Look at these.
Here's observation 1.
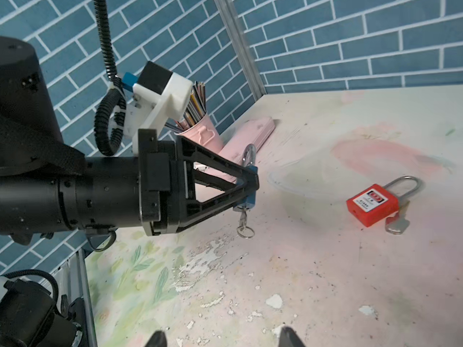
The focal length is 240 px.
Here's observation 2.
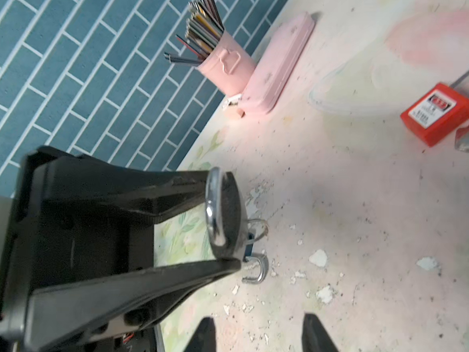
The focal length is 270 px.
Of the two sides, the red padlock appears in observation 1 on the right.
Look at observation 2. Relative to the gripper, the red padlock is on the right.
